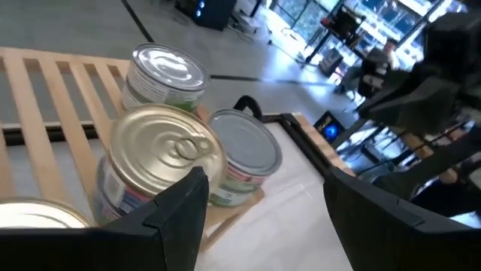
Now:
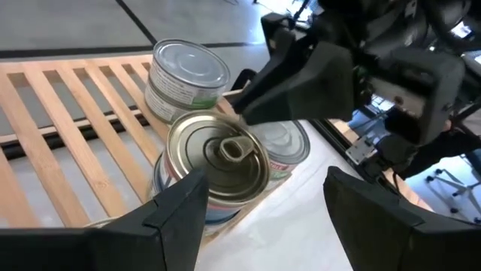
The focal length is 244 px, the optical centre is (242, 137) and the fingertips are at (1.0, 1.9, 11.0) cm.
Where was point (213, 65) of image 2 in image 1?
[193, 72]
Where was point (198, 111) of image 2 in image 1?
[157, 104]
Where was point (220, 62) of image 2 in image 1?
[203, 71]
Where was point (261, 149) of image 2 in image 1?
[220, 151]
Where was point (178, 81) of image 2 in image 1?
[150, 79]
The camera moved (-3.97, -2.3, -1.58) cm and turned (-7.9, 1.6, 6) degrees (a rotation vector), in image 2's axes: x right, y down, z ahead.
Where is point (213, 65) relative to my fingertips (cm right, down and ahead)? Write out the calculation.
In image 1: (193, 72)
Lens distortion: small
Without the rotation = (193, 72) rotated by (7.9, -1.6, -6) degrees = (175, 40)
Parallax in x = 175 - 213 = -38 px
Pixels from centre = 175 - 242 = -67 px
Depth = (focal length · move right - pixels from centre · move ahead) / parallax = (244 · (-3.97) - (-67) · (-1.58)) / (-38) = (-968.68 - 105.86) / (-38) = -1074.54 / (-38) = 28.3 cm
Right of the camera = (x - centre x) · depth / focal length = (213 - 242) · 28.3 / 244 = -3.4 cm
Down from the camera = (y - centre y) · depth / focal length = (65 - 137) · 28.3 / 244 = -8.4 cm
From the fingertips = (right, down, depth) - fingertips = (-3.4, -8.4, 28.3) - (1.0, 1.9, 11.0) = (-4.4, -10.3, 17.3) cm
Would the fingertips close on that exact spot? no
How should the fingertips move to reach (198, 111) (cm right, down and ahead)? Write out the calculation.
In image 1: (157, 104)
Lens distortion: small
Without the rotation = (157, 104) rotated by (7.9, -1.6, -6) degrees = (142, 78)
Parallax in x = 142 - 198 = -56 px
Pixels from centre = 142 - 242 = -100 px
Depth = (focal length · move right - pixels from centre · move ahead) / parallax = (244 · (-3.97) - (-100) · (-1.58)) / (-56) = (-968.68 - 158) / (-56) = -1126.68 / (-56) = 20.1 cm
Right of the camera = (x - centre x) · depth / focal length = (198 - 242) · 20.1 / 244 = -3.6 cm
Down from the camera = (y - centre y) · depth / focal length = (111 - 137) · 20.1 / 244 = -2.1 cm
From the fingertips = (right, down, depth) - fingertips = (-3.6, -2.1, 20.1) - (1.0, 1.9, 11.0) = (-4.6, -4.0, 9.1) cm
Would the fingertips close on that exact spot? no
